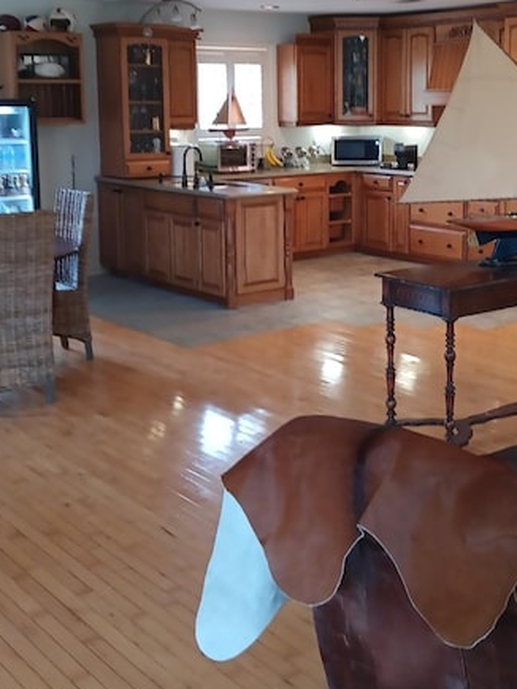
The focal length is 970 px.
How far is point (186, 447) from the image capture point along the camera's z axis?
4619 millimetres

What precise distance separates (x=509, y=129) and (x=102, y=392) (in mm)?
2618

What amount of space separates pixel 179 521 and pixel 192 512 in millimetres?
94

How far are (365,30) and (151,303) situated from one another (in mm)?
3499

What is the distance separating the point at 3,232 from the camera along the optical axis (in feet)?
15.6

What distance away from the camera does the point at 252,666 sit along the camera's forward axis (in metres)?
2.96

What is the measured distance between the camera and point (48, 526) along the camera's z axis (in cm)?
388

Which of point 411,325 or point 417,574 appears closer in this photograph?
point 417,574

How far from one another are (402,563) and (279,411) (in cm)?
329

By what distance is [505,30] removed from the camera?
755 cm

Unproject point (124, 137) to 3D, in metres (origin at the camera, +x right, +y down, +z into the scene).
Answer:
(-1.14, -1.77, 8.24)

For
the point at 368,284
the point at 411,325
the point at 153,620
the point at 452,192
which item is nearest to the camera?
the point at 153,620

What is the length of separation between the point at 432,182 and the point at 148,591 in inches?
89.2

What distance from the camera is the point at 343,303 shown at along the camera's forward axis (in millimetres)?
7476

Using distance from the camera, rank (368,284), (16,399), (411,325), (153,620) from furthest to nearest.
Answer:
(368,284)
(411,325)
(16,399)
(153,620)

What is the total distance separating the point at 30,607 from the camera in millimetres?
3315

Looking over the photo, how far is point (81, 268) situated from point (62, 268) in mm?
380

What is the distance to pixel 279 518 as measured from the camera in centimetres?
197

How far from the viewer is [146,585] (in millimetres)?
3411

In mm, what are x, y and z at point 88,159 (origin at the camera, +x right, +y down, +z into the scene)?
(-1504, -1648, 8612)

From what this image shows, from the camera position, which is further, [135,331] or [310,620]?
[135,331]

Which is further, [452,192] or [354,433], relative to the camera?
[452,192]

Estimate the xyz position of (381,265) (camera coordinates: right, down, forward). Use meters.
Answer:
(1.16, -0.75, 9.08)
